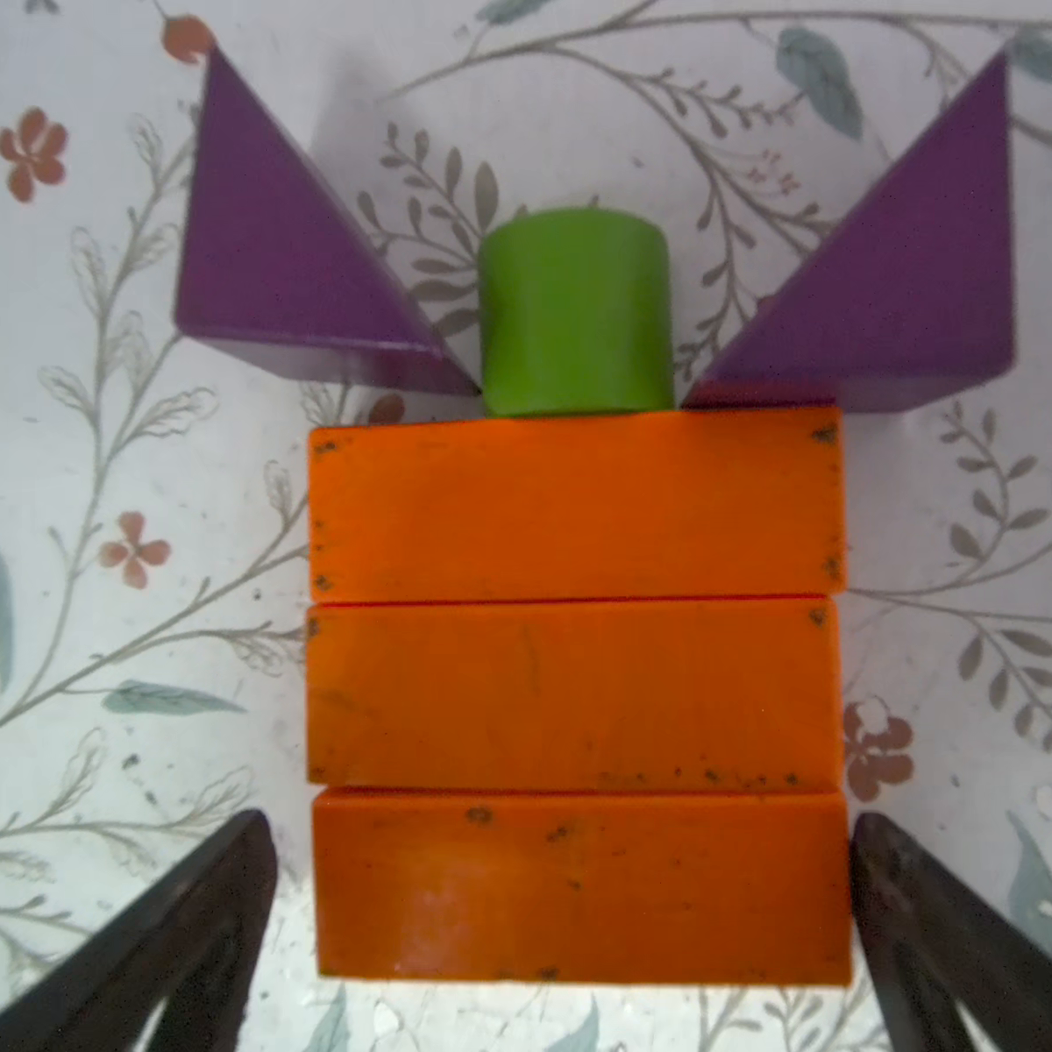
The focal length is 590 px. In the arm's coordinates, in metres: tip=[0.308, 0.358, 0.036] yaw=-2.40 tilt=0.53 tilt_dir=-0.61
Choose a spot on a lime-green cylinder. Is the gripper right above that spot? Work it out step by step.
Lime-green cylinder: pixel (575, 315)
Where the gripper would land: (569, 842)
Offset right in the image ~ 0.002 m
Offset up in the image ~ 0.081 m
Image right, in the arm's axes = (cos(yaw), sin(yaw)) = (cos(-2.40), sin(-2.40)) = (-0.737, -0.675)
Image up, in the arm's axes = (-sin(yaw), cos(yaw)) = (0.675, -0.737)
Move = offset right * image right + offset up * image up = 0.002 * (-0.737, -0.675) + 0.081 * (0.675, -0.737) = (0.053, -0.061) m
Goal = tip + move = (0.308, 0.358) + (0.053, -0.061) = (0.361, 0.297) m
Length of the move = sqrt(0.053**2 + (-0.061)**2) = 0.081 m
Lined up (within 0.02 m)? 0.081 >= 0.02, so no
